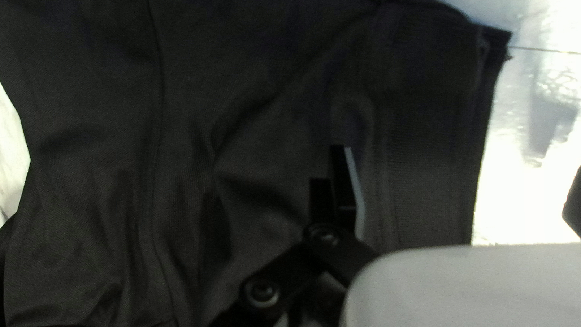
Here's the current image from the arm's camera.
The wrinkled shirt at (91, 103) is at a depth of 20.3cm.
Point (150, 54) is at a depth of 18.7cm.
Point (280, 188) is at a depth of 18.4cm.
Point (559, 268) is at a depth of 7.1cm.
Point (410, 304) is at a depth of 6.7cm.
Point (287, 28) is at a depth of 16.5cm.
